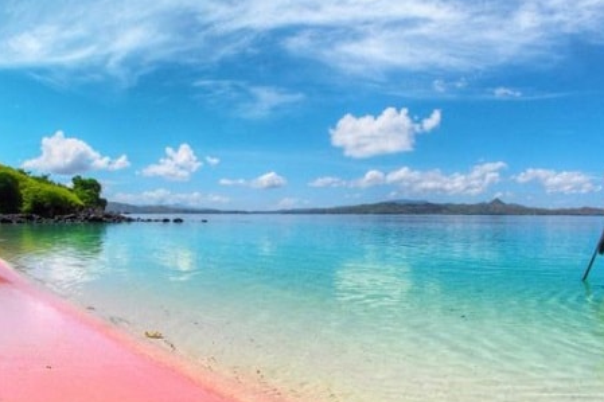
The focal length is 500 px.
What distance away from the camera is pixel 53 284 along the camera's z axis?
1838 cm

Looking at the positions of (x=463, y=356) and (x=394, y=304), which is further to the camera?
(x=394, y=304)

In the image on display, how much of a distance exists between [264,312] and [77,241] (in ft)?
114

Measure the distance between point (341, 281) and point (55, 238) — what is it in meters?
35.5

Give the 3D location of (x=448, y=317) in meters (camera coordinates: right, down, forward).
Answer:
(4.00, 3.23, 13.87)

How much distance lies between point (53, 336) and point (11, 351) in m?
1.54

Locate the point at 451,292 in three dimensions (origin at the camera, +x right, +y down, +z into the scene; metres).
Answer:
(5.42, 3.37, 18.47)

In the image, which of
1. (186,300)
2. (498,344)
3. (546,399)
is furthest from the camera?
(186,300)

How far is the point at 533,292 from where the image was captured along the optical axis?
18.8 metres

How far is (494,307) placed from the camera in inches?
616

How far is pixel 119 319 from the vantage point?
1281 cm

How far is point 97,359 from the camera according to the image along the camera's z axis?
845cm

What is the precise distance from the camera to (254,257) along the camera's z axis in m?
30.8

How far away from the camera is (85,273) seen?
70.9 feet

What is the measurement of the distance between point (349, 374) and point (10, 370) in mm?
5497

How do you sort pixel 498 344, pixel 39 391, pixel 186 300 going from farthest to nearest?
pixel 186 300
pixel 498 344
pixel 39 391

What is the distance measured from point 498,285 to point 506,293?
2.09 m

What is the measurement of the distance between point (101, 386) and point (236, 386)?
2104 mm

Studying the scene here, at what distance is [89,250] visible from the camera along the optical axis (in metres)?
33.7

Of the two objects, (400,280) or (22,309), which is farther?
(400,280)

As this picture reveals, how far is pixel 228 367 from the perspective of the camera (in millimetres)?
9038

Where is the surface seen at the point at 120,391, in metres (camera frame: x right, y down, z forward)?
(-2.59, 2.72, 6.88)

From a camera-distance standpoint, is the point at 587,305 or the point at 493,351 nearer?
the point at 493,351
